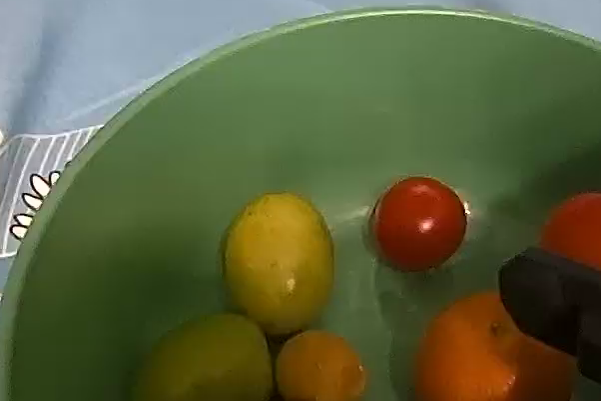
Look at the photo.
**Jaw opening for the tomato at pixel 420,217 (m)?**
0.032

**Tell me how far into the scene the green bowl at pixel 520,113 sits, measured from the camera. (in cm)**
19.0

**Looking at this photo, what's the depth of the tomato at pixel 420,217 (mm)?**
197

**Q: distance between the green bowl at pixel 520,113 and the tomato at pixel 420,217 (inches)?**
2.0

